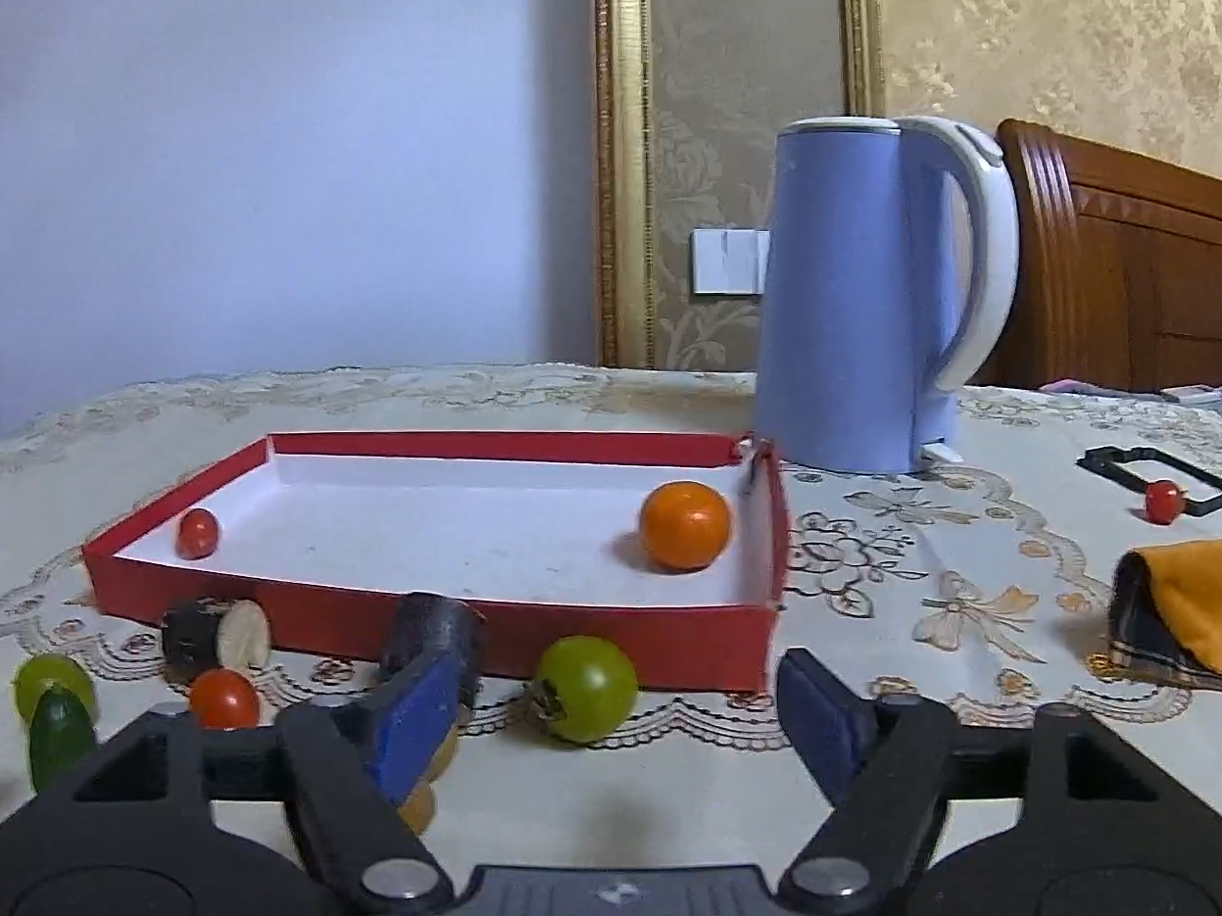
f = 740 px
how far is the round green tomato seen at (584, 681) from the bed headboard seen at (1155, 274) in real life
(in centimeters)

124.5 centimeters.

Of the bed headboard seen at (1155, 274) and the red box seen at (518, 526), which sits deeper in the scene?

The bed headboard.

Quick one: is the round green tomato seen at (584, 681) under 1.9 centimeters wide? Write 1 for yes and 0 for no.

0

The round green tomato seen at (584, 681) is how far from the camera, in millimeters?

220 millimeters.

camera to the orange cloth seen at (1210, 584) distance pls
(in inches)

9.4 inches.

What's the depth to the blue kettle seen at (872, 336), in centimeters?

43.4 centimeters.

